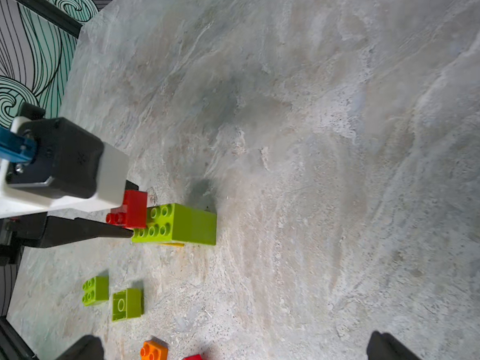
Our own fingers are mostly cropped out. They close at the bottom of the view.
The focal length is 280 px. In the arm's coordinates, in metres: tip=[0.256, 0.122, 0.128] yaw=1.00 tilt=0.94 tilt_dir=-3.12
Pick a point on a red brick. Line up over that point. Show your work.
Red brick: pixel (133, 208)
Going straight down, the gripper lands at: (343, 312)
Gap right in the image ≈ -0.158 m
Gap up in the image ≈ 0.077 m
Image right, in the arm's axes = (cos(yaw), sin(yaw)) = (cos(1.00), sin(1.00)) = (0.540, 0.841)
Image up, in the arm's axes = (-sin(yaw), cos(yaw)) = (-0.841, 0.540)
Move = gap right · image right + gap up · image up = -0.158 · (0.540, 0.841) + 0.077 · (-0.841, 0.540) = (-0.150, -0.091) m
Target = tip + move = (0.256, 0.122) + (-0.150, -0.091) = (0.106, 0.031) m
Length of the move = √((-0.150)² + (-0.091)²) = 0.175 m
Lined up to begin with (within 0.02 m)? 0.175 ≥ 0.02, so no
